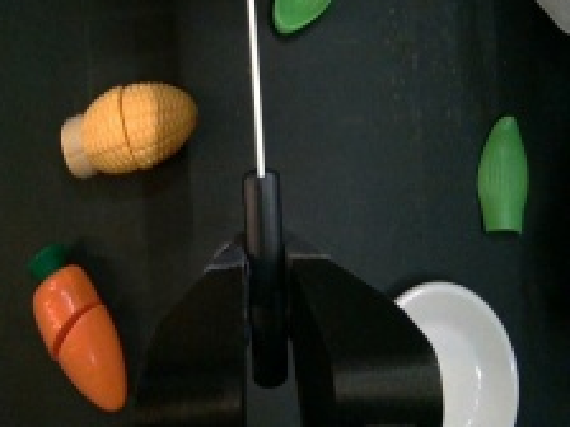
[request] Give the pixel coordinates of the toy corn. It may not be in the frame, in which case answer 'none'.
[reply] [131, 128]
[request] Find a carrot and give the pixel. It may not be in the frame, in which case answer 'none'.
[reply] [77, 329]
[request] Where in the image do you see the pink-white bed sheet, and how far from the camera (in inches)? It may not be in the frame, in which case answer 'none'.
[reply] none
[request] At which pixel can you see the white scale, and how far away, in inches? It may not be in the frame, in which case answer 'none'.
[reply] none
